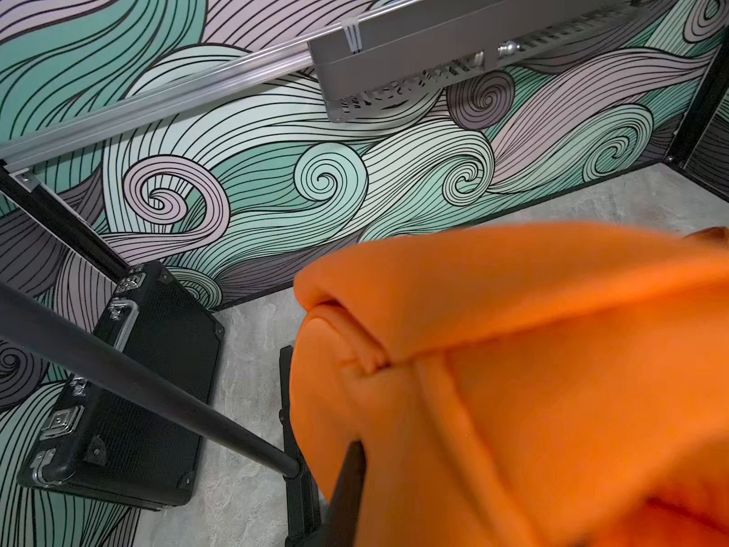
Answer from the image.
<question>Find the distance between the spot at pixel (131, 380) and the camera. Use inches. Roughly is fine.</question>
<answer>That's 8in.</answer>
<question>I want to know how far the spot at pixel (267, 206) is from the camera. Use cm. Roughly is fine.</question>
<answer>61cm from the camera.</answer>
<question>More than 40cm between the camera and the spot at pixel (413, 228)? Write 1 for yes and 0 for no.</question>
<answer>1</answer>
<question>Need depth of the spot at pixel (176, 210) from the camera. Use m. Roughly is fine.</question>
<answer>Roughly 0.58m from the viewpoint.</answer>
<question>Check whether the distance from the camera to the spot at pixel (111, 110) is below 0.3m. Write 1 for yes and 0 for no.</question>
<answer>0</answer>
